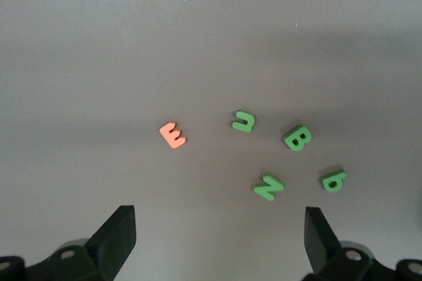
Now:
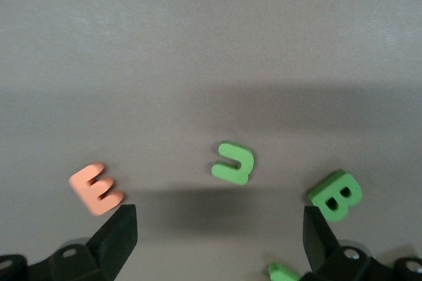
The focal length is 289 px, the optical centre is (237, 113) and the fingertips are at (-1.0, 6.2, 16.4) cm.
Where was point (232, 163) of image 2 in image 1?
[243, 121]
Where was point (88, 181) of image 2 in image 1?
[168, 131]
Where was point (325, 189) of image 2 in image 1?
[291, 134]
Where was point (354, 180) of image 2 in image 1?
[307, 130]
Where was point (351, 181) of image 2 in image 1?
[305, 130]
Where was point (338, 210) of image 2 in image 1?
[298, 145]
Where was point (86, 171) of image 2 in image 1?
[167, 126]
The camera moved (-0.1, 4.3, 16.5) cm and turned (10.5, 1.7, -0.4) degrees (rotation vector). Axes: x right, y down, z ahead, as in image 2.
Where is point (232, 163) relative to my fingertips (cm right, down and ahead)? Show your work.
Same point in image 1: (243, 121)
Lens distortion: small
Without the rotation = (243, 121) rotated by (-10.5, -1.7, 0.4) degrees = (234, 175)
Parallax in y = 175 - 163 = 12 px
Pixels from centre = 175 - 113 = 62 px
Depth = (focal length * move down - pixels from centre * move ahead) / parallax = (289 * 4.3 - 62 * 16.5) / 12 = (1242.7 - 1023) / 12 = 219.7 / 12 = 18.3 cm
Right of the camera = (x - centre x) * depth / focal length = (232 - 237) * 18.3 / 289 = -0.3 cm
Down from the camera = (y - centre y) * depth / focal length = (163 - 113) * 18.3 / 289 = 3.2 cm
From the fingertips = (right, down, depth) - fingertips = (-0.3, 3.2, 18.3) - (-1.0, 6.2, 16.4) = (0.7, -3.0, 1.9) cm
Between the fingers? no
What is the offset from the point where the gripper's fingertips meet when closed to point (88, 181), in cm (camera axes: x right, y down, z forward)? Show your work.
Same point in image 1: (168, 131)
Lens distortion: small
Without the rotation = (168, 131) rotated by (-10.5, -1.7, 0.4) degrees = (156, 185)
Parallax in x = 156 - 88 = 68 px
Pixels from centre = 156 - 237 = -81 px
Depth = (focal length * move right - pixels from centre * move ahead) / parallax = (289 * (-0.1) - (-81) * 16.5) / 68 = (-28.9 - (-1336.5)) / 68 = 1307.6 / 68 = 19.2 cm
Right of the camera ~ -10.0 cm
Down from the camera ~ 4.5 cm
From the fingertips = (right, down, depth) - fingertips = (-10.0, 4.5, 19.2) - (-1.0, 6.2, 16.4) = (-9.0, -1.7, 2.8) cm
Between the fingers? no
